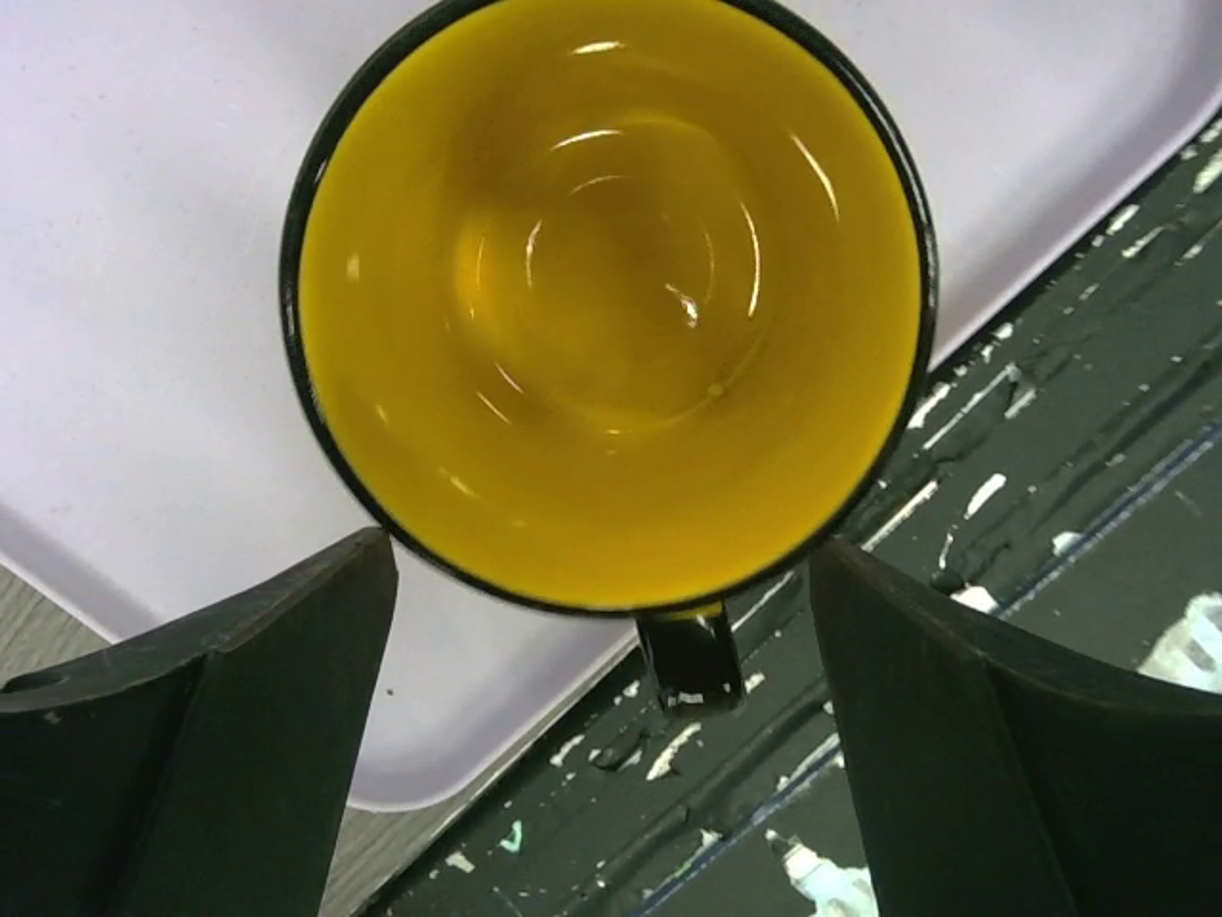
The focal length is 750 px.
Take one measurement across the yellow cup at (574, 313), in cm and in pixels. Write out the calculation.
Actual size ≈ 8.7 cm
Edge pixels: (283, 313), (932, 313)
Size in the image = 932 - 283 = 649 px
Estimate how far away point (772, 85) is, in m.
0.102
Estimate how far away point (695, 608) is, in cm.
11.4
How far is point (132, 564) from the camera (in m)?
0.209
